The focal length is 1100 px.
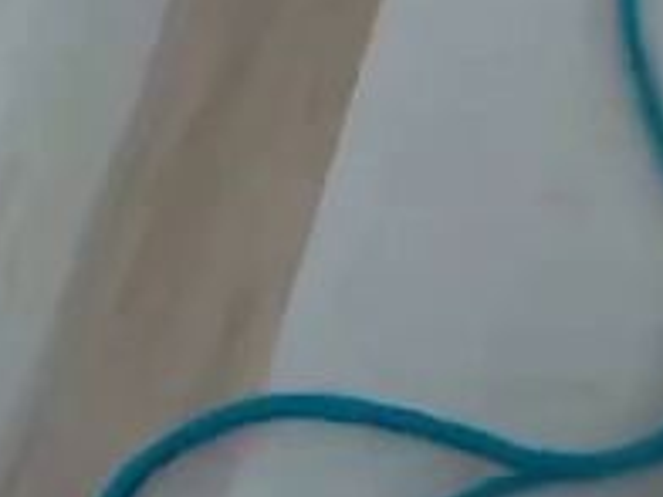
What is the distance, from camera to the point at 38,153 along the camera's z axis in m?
0.143

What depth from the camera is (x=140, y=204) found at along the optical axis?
13.9cm

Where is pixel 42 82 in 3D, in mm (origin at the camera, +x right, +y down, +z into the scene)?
(-37, -21, 146)

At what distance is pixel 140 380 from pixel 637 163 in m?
0.065

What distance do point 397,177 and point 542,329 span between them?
26 mm

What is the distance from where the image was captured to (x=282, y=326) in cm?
13.1

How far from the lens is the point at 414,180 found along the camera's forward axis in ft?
0.446

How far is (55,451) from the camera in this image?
12.9cm

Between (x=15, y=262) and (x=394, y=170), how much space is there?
0.157 feet

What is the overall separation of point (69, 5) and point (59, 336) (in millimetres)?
45

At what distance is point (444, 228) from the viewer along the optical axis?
13.3 centimetres

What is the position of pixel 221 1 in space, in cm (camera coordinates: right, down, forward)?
(-1.4, -3.1, 14.7)

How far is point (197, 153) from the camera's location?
0.460ft

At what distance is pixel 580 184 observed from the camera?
133 mm

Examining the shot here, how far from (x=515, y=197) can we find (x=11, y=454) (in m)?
0.068

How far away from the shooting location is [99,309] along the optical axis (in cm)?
13.5

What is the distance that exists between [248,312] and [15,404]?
0.098ft

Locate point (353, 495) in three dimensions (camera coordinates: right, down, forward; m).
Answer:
(0.003, 0.028, 0.124)
